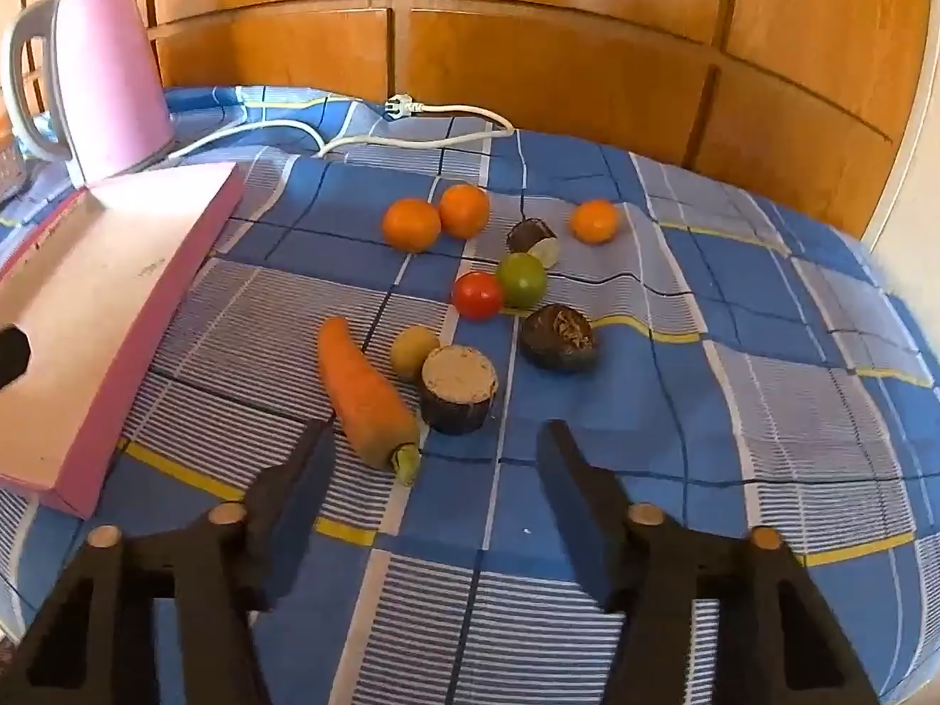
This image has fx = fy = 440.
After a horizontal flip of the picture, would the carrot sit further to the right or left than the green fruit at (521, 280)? right
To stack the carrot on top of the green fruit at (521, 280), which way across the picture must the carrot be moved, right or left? right
